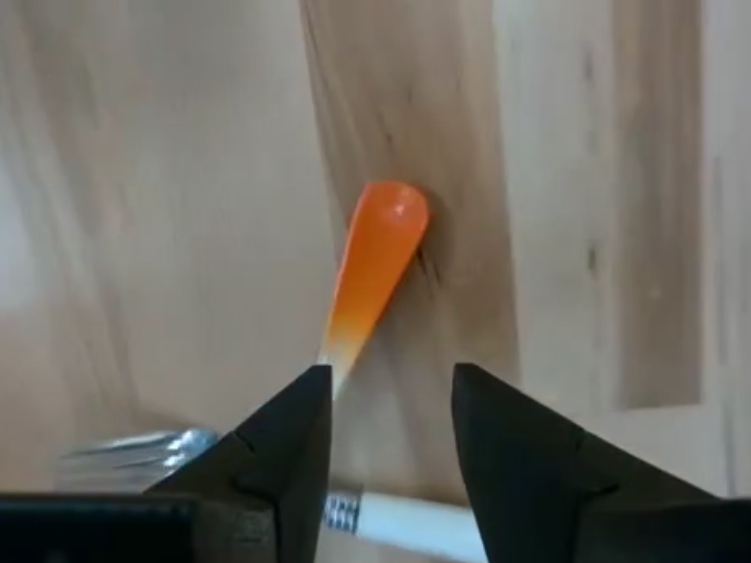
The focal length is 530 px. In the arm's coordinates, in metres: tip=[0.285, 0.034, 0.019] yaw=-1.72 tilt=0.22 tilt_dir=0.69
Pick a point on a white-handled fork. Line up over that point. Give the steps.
White-handled fork: pixel (415, 523)
Spot straight below the gripper: (406, 359)
Error right in the image ~ 0.003 m
Error up in the image ~ -0.041 m
Image right, in the arm's axes = (cos(yaw), sin(yaw)) = (cos(-1.72), sin(-1.72)) = (-0.149, -0.989)
Image up, in the arm's axes = (-sin(yaw), cos(yaw)) = (0.989, -0.149)
Move = error right * image right + error up * image up = 0.003 * (-0.149, -0.989) + (-0.041) * (0.989, -0.149) = (-0.041, 0.003) m
Target = tip + move = (0.285, 0.034) + (-0.041, 0.003) = (0.244, 0.037) m
Distance to move = sqrt((-0.041)**2 + 0.003**2) = 0.041 m
Lined up before the move (within 0.02 m)? 0.041 >= 0.02, so no
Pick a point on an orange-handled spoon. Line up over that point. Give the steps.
Orange-handled spoon: pixel (377, 245)
Spot straight below the gripper: (406, 359)
Error right in the image ~ -0.006 m
Error up in the image ~ 0.028 m
Image right, in the arm's axes = (cos(yaw), sin(yaw)) = (cos(-1.72), sin(-1.72)) = (-0.149, -0.989)
Image up, in the arm's axes = (-sin(yaw), cos(yaw)) = (0.989, -0.149)
Move = error right * image right + error up * image up = -0.006 * (-0.149, -0.989) + 0.028 * (0.989, -0.149) = (0.029, 0.002) m
Target = tip + move = (0.285, 0.034) + (0.029, 0.002) = (0.314, 0.036) m
Distance to move = sqrt(0.029**2 + 0.002**2) = 0.029 m
Lined up before the move (within 0.02 m)? 0.029 >= 0.02, so no
